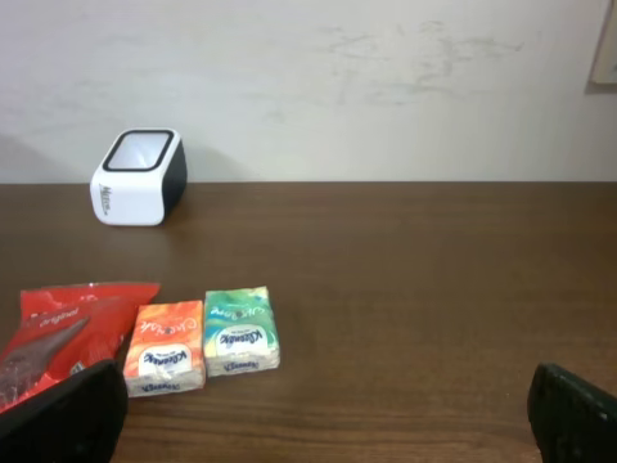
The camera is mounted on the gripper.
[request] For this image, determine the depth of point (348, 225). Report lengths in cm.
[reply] 50.9 cm.
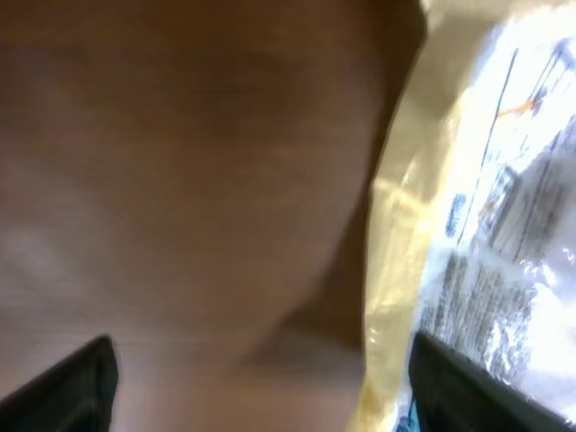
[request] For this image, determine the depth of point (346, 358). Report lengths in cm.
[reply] 17.8 cm.
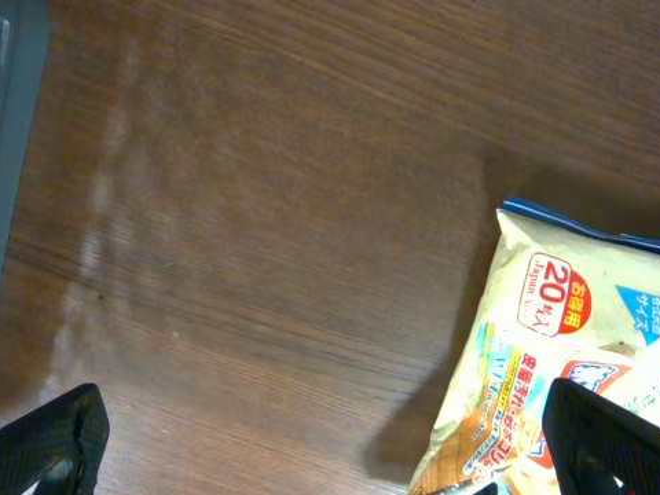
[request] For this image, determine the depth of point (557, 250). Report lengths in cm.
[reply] 22.0 cm.
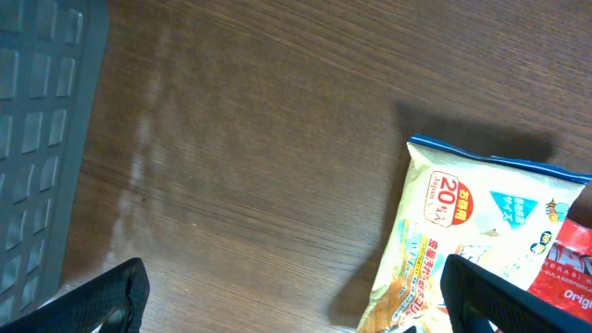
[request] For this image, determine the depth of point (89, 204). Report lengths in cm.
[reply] 28.1 cm.
